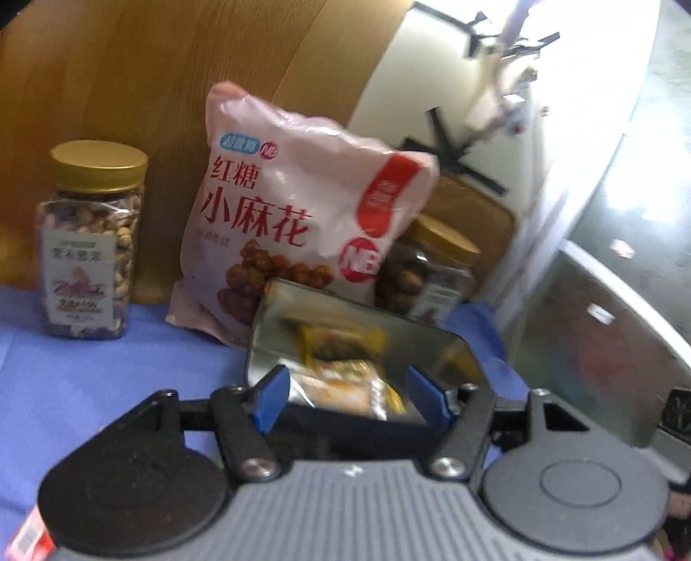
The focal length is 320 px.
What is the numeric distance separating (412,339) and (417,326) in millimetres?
15

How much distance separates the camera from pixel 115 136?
0.201 metres

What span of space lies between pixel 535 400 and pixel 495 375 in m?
0.410

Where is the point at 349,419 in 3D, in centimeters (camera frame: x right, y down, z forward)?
(-0.3, 7.3, 18.0)

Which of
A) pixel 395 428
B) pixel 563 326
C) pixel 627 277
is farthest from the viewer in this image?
pixel 563 326

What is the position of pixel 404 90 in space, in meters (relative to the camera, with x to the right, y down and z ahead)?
(0.057, -0.230, 0.305)

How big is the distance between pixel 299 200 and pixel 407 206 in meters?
0.120

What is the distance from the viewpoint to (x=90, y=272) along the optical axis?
0.589 feet

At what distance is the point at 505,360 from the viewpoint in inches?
19.04

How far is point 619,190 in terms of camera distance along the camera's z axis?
391 millimetres

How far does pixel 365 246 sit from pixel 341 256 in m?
0.026

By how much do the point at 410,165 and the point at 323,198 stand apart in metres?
0.099

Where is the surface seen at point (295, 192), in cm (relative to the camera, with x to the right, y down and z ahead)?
(-4.8, -8.4, 25.3)

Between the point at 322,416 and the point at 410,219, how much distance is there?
0.224m

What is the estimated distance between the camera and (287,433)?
18.2 centimetres

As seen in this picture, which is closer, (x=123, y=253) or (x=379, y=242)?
(x=123, y=253)

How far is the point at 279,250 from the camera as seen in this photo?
262 millimetres

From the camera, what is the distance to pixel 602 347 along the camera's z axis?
1.349 ft

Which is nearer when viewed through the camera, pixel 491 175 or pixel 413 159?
pixel 413 159

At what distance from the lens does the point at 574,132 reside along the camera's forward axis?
0.445 m

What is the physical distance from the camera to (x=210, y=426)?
0.085m

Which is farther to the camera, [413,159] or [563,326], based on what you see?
[563,326]

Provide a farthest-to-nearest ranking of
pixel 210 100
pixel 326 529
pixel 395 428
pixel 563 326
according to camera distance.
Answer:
pixel 563 326 → pixel 210 100 → pixel 395 428 → pixel 326 529
